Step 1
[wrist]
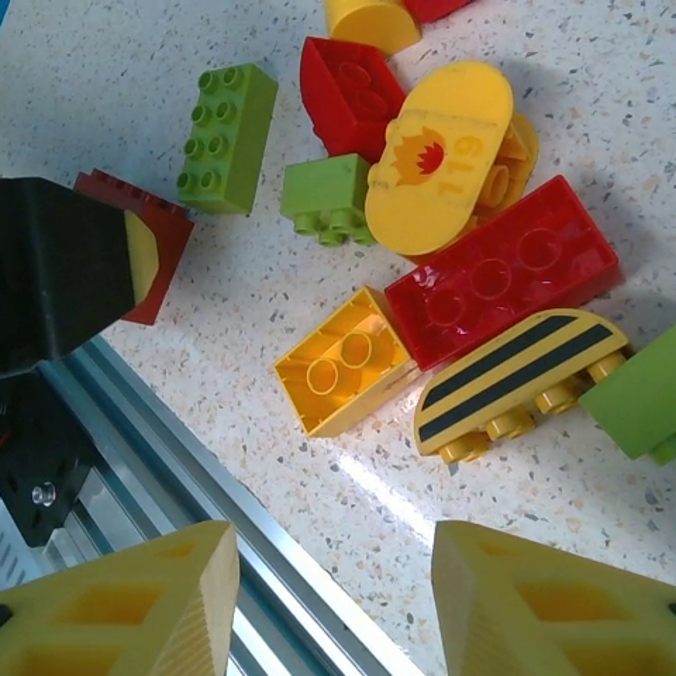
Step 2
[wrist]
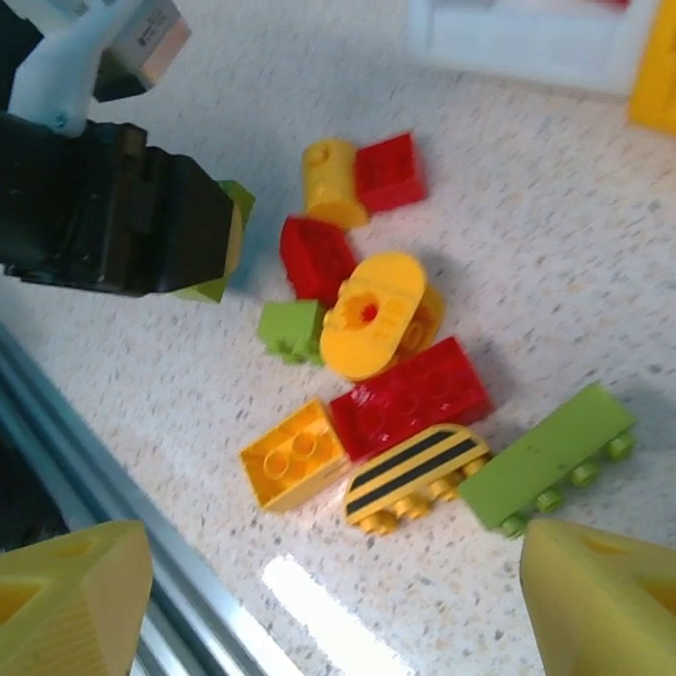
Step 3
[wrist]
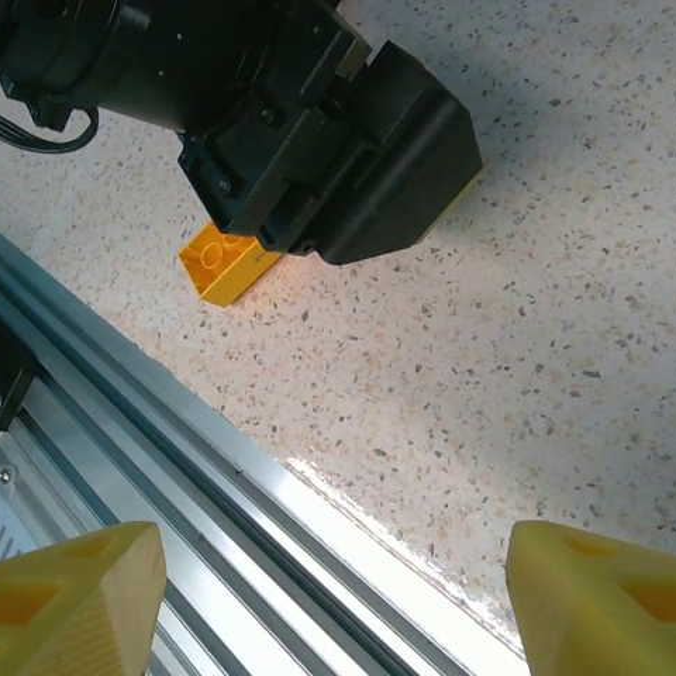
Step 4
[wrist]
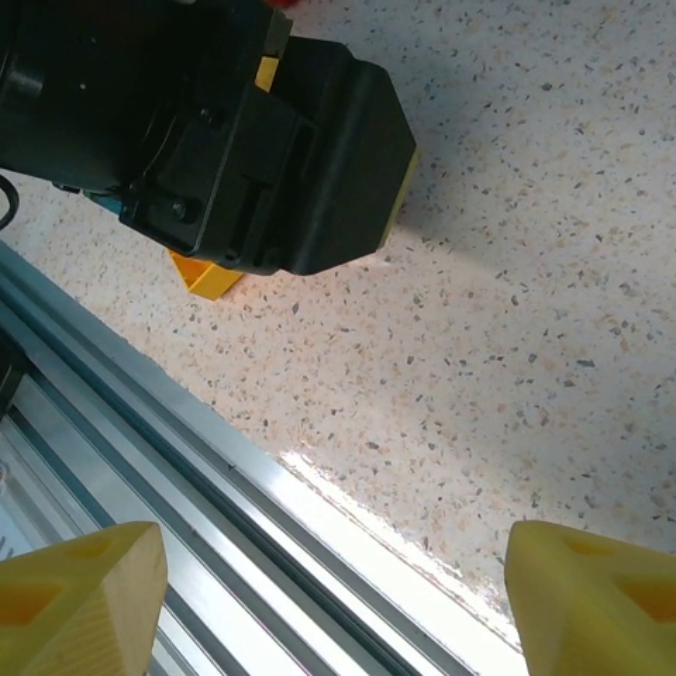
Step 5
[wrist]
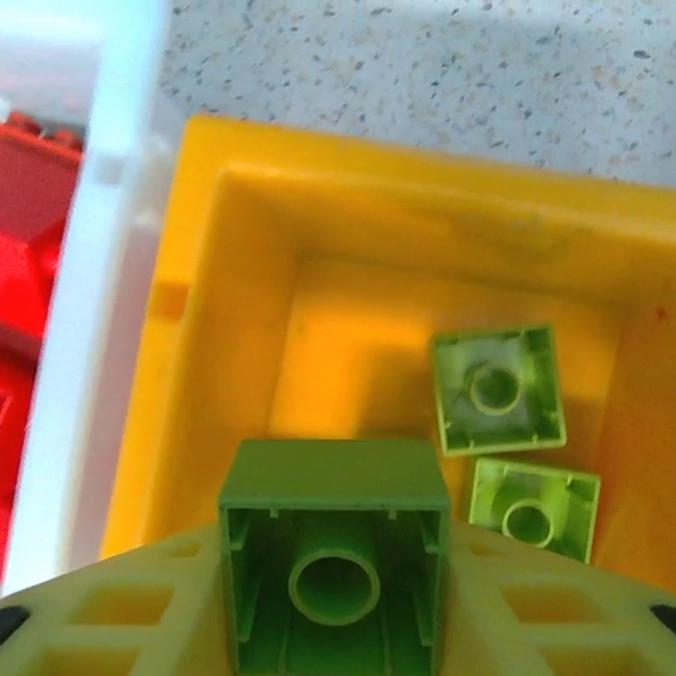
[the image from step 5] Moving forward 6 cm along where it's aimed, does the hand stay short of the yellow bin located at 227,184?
No.

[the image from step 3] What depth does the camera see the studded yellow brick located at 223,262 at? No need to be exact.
26 cm.

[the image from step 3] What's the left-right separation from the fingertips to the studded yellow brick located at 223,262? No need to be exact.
Left: 5 cm.

